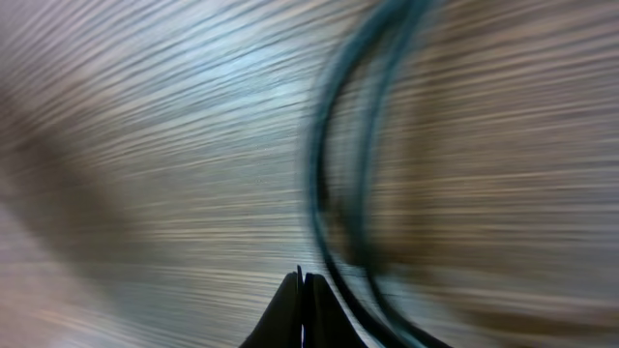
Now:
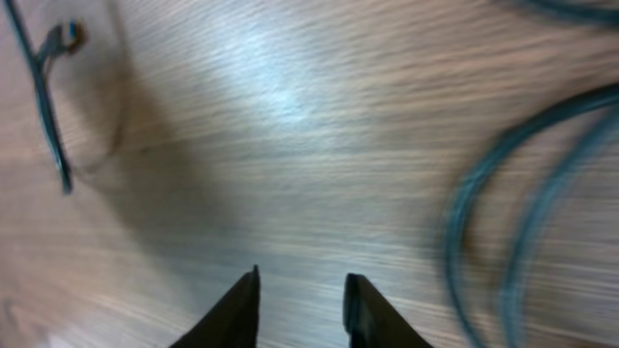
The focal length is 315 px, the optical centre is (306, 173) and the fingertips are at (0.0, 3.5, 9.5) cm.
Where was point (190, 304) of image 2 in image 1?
[118, 308]
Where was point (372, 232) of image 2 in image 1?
[251, 202]
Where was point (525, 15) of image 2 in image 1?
out of view
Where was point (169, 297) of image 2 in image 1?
[97, 304]
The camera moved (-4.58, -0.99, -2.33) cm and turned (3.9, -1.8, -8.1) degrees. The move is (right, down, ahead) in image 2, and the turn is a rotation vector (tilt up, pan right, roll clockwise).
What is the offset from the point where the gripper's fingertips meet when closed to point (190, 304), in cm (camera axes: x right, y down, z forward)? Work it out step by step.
In image 1: (118, 308)
Lens distortion: small
With the camera's turn undone = (118, 308) rotated by (-3.9, 1.8, 8.1) degrees = (107, 303)
Shift in x = 107 - 190 = -83 px
Pixels from centre = 107 - 306 = -199 px
Depth = (focal length * move right - pixels from centre * move ahead) / shift = (315 * (-4.58) - (-199) * (-2.33)) / (-83) = (-1442.7 - 463.67) / (-83) = -1906.37 / (-83) = 23.0 cm
Right of the camera = (x - centre x) * depth / focal length = (190 - 306) * 23.0 / 315 = -8.5 cm
Down from the camera = (y - centre y) * depth / focal length = (304 - 173) * 23.0 / 315 = 9.6 cm
Offset = (right, down, depth) - fingertips = (-8.5, 9.6, 23.0) - (0.0, 3.5, 9.5) = (-8.5, 6.1, 13.5) cm
If I closed now, would that point be between the fingertips? no
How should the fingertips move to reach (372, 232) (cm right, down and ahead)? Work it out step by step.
In image 1: (251, 202)
Lens distortion: small
With the camera's turn undone = (251, 202) rotated by (-3.9, 1.8, 8.1) degrees = (256, 216)
Shift in x = 256 - 372 = -116 px
Pixels from centre = 256 - 306 = -50 px
Depth = (focal length * move right - pixels from centre * move ahead) / shift = (315 * (-4.58) - (-50) * (-2.33)) / (-116) = (-1442.7 - 116.5) / (-116) = -1559.2 / (-116) = 13.4 cm
Right of the camera = (x - centre x) * depth / focal length = (372 - 306) * 13.4 / 315 = 2.8 cm
Down from the camera = (y - centre y) * depth / focal length = (232 - 173) * 13.4 / 315 = 2.5 cm
Offset = (right, down, depth) - fingertips = (2.8, 2.5, 13.4) - (0.0, 3.5, 9.5) = (2.8, -1.0, 3.9) cm
If I closed now, would that point be between the fingertips? no
